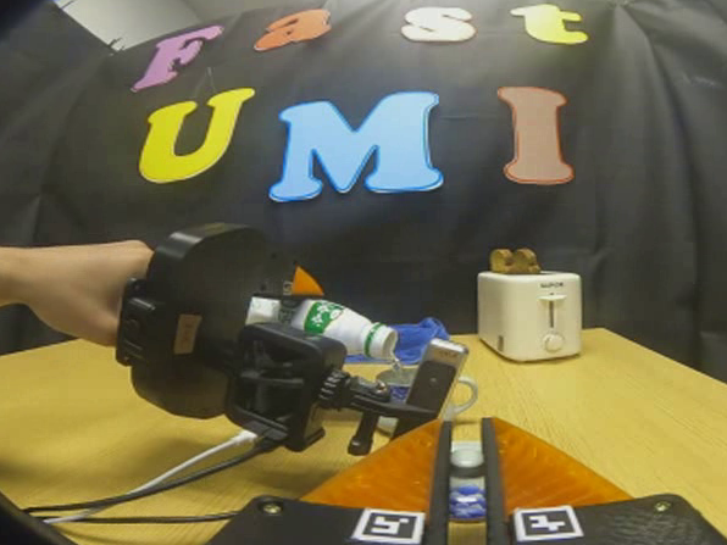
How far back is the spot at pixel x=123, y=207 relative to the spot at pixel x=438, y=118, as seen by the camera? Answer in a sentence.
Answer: The depth of the spot at pixel x=123, y=207 exceeds that of the spot at pixel x=438, y=118 by 12 cm.
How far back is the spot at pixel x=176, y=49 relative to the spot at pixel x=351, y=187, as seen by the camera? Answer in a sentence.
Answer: The depth of the spot at pixel x=176, y=49 exceeds that of the spot at pixel x=351, y=187 by 13 cm.
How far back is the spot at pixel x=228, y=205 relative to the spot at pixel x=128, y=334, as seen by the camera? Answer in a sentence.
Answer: The depth of the spot at pixel x=228, y=205 exceeds that of the spot at pixel x=128, y=334 by 65 cm.
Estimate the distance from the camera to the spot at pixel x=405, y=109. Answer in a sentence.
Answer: From the lens, the spot at pixel x=405, y=109 is about 76 cm away.
